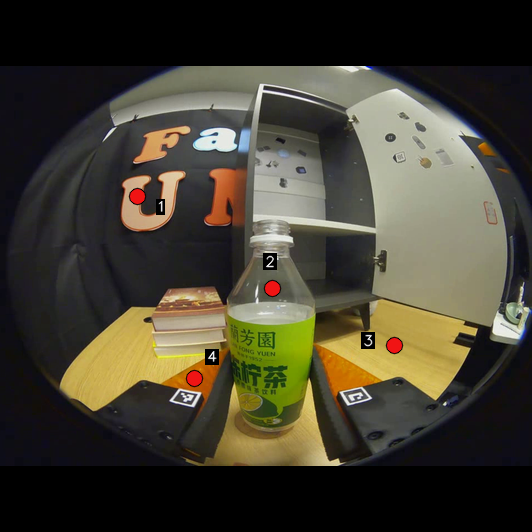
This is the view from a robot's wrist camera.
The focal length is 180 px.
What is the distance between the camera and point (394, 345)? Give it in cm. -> roughly 33.7 centimetres
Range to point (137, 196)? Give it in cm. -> roughly 62.3 centimetres
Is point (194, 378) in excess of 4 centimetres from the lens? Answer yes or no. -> yes
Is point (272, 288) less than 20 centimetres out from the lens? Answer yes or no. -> yes
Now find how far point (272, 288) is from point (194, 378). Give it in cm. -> roughly 8.3 centimetres
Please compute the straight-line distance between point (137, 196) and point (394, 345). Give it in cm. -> roughly 118.0 centimetres
